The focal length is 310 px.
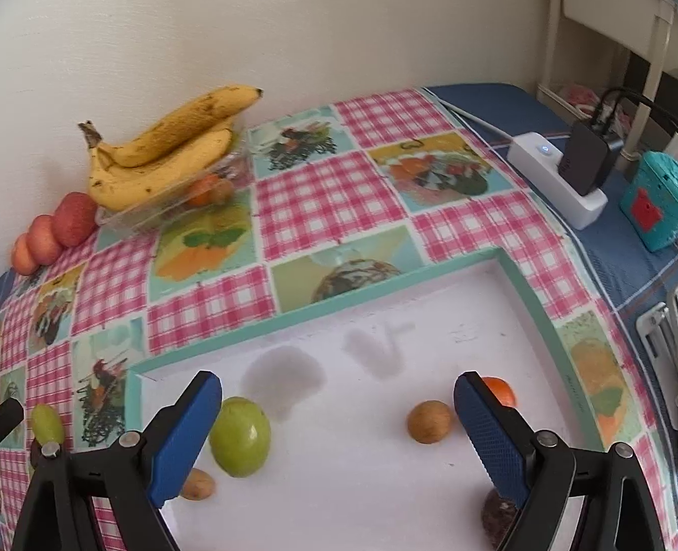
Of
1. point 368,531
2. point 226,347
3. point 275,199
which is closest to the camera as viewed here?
point 368,531

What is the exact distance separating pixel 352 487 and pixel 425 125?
14.30 inches

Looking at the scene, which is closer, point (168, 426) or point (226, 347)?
point (168, 426)

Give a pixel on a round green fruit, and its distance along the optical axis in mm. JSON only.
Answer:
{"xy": [240, 436], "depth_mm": 145}

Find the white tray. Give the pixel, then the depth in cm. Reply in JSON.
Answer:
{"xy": [337, 307], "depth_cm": 19.5}

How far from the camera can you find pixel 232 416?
150 millimetres

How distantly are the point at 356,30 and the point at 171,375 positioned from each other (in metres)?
0.432

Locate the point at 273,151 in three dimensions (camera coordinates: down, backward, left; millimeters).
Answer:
(-148, -342, 78)

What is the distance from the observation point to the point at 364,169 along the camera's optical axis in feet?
0.962

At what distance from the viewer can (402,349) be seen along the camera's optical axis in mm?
193

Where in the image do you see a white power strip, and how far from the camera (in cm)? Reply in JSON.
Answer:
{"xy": [557, 178], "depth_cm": 22.7}

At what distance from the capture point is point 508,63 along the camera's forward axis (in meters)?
0.366

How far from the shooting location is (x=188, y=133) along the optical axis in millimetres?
265

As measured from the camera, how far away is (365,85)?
0.373 meters

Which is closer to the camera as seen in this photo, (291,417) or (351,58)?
(291,417)

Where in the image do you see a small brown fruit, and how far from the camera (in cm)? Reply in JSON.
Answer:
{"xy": [197, 484], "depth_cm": 14.5}

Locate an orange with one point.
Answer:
[502,391]

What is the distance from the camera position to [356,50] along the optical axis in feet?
1.086

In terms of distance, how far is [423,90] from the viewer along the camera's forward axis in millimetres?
372

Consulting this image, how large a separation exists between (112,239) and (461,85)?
1.785 ft

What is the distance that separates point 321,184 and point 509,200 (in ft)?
0.577

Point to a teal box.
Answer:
[663,201]

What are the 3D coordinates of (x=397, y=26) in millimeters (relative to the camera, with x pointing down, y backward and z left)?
(-335, -311, -79)
